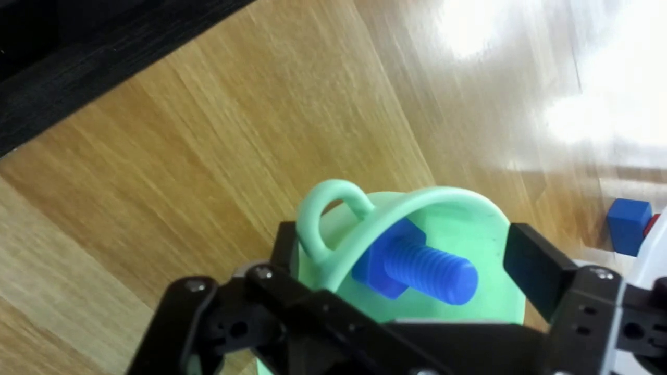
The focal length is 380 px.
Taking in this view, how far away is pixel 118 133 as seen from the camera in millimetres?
150

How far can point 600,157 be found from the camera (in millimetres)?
400

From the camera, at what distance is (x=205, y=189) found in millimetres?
171

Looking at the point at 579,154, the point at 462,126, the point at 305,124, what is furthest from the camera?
the point at 579,154

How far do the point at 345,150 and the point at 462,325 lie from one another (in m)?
0.129

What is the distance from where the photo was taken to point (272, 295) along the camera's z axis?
10.4 cm

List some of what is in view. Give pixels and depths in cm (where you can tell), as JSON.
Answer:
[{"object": "blue bolt", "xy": [432, 268], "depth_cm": 18.4}, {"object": "basin", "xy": [479, 235]}]

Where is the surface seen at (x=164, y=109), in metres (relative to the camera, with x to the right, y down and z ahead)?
(-0.069, -0.033, 0.157)

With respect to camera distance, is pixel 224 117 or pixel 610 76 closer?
pixel 224 117

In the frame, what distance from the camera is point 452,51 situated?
24.1 centimetres

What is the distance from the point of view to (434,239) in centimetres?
21.7

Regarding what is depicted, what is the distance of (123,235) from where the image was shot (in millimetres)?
157

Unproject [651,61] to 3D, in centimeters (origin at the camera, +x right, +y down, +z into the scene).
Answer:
(36.2, -14.6, 43.5)

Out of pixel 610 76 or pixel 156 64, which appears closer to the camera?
pixel 156 64

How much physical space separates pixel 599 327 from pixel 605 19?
377 millimetres

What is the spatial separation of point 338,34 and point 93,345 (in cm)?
17.9

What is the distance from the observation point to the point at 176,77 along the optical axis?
15.7 centimetres

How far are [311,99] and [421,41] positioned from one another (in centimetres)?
8.3
